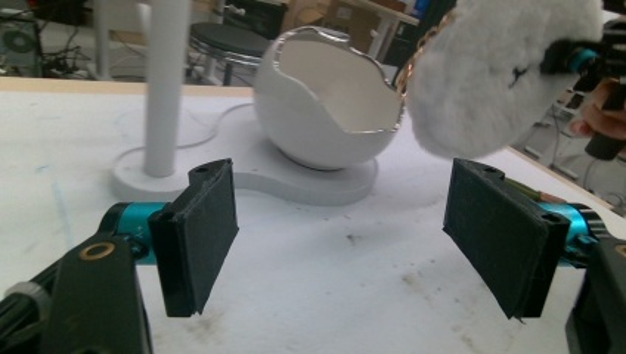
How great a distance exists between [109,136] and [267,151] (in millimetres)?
130

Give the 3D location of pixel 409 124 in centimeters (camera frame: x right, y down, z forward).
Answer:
(16.0, -8.7, 53.3)

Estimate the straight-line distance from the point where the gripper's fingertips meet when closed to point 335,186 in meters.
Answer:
0.169

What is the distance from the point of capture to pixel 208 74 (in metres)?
1.972

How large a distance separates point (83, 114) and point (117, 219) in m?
0.257

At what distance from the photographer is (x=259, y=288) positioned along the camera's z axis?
18.9 cm

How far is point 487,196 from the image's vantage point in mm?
86

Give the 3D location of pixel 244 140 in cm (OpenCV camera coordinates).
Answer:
(-6.4, -3.4, 29.8)

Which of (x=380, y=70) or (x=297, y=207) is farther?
(x=380, y=70)

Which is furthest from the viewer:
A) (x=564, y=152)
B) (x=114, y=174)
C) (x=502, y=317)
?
(x=564, y=152)

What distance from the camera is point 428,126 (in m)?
0.255

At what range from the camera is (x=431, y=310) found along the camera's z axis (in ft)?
0.711

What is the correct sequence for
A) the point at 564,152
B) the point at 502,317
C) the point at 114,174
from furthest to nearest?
1. the point at 564,152
2. the point at 502,317
3. the point at 114,174

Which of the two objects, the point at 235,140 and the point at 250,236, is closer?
the point at 250,236

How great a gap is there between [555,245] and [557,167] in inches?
126.67

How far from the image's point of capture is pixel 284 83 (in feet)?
0.781

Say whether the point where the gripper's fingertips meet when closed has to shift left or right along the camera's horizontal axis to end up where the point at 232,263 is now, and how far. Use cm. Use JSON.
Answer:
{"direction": "left", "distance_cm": 6.0}

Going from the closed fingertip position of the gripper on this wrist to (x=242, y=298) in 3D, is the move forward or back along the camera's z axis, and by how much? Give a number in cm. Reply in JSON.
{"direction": "forward", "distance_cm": 6.7}

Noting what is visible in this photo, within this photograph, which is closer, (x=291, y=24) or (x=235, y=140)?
(x=235, y=140)

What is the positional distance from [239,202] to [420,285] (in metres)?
0.147

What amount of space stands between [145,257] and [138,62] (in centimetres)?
231.6

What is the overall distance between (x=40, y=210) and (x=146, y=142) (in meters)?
0.070

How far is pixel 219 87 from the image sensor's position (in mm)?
444

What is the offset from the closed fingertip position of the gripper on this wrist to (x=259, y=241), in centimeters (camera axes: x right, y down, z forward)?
(-4.7, 3.6, 10.5)

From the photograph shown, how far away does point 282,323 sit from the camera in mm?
175

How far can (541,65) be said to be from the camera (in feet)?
0.760

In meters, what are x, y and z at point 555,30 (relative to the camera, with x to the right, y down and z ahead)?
(0.168, -0.102, 0.221)
